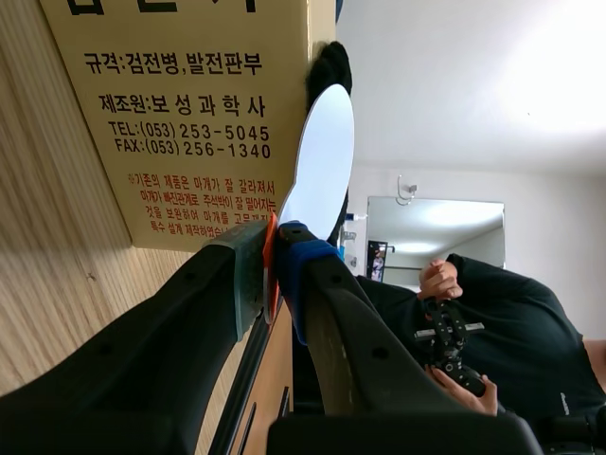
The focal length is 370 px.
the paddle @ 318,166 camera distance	15.7 cm
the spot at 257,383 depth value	48.1 cm
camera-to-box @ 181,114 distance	15.1 cm
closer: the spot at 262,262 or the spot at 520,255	The spot at 262,262
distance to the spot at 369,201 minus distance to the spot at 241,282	240.5 cm
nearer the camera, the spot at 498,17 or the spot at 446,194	The spot at 498,17
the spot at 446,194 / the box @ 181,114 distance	239.7 cm
